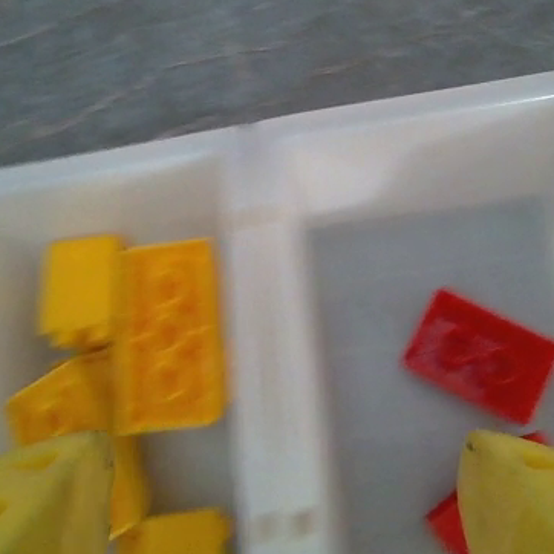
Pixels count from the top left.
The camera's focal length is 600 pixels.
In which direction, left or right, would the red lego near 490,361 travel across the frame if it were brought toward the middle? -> left
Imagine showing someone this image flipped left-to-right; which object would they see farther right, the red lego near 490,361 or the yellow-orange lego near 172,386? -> the yellow-orange lego
